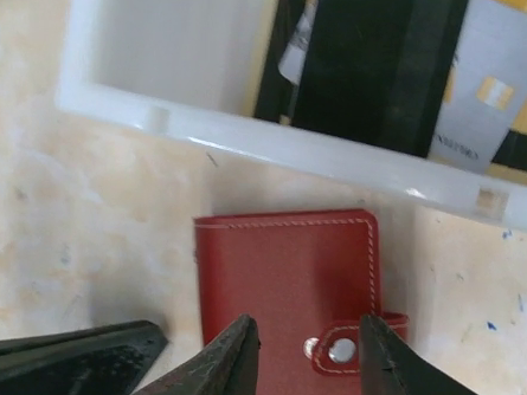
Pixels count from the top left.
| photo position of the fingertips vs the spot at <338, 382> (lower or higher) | higher |
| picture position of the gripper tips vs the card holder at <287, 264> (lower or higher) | lower |
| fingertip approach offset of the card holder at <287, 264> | 42 mm |
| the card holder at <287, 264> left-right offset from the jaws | left 10 mm |
